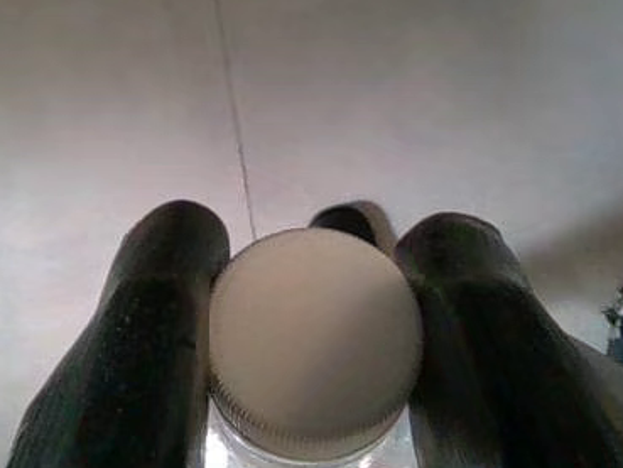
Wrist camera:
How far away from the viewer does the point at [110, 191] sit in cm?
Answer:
It's 62.2 cm away.
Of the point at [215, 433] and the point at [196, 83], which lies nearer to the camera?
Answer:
The closer one is the point at [215, 433].
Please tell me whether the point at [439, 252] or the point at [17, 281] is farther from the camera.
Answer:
The farther one is the point at [17, 281].
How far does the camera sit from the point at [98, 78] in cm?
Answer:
I'd say 60.0 cm.
